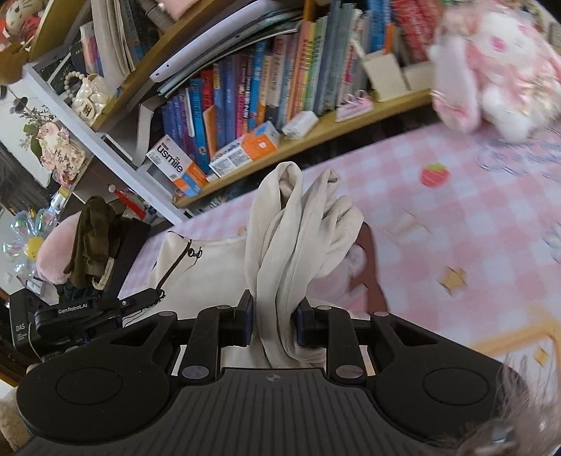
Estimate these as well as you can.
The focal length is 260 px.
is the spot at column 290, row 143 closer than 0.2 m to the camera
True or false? False
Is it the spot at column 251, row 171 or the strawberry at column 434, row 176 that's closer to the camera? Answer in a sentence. The strawberry at column 434, row 176 is in front.
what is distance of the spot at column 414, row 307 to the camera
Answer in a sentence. The spot at column 414, row 307 sits about 0.201 m away.
